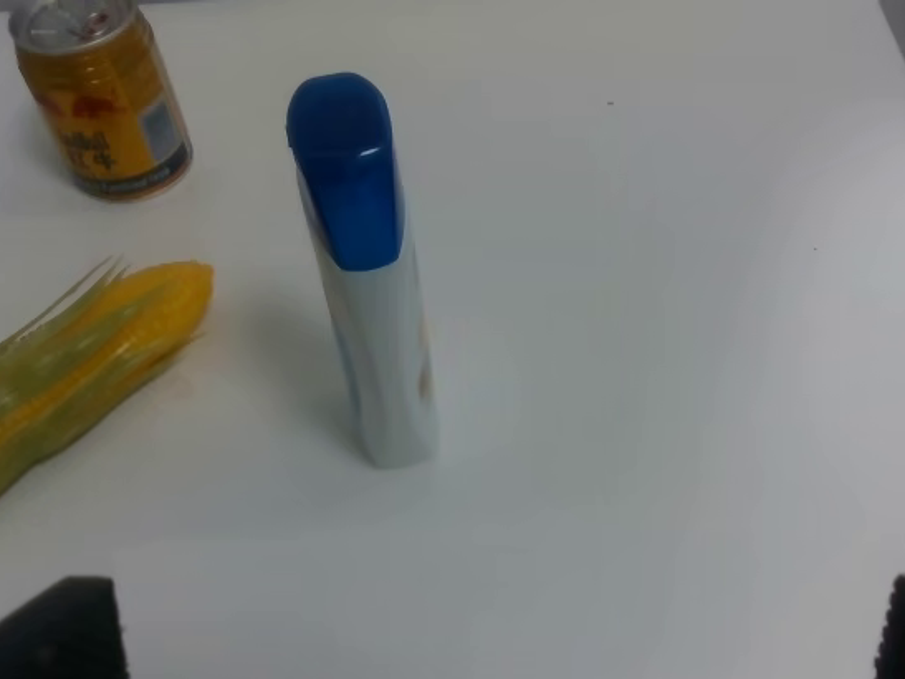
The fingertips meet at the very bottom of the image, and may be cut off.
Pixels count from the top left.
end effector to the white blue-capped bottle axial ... 22.0 cm
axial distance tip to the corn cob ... 29.3 cm
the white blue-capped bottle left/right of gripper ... left
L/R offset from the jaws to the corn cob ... left by 17.6 cm
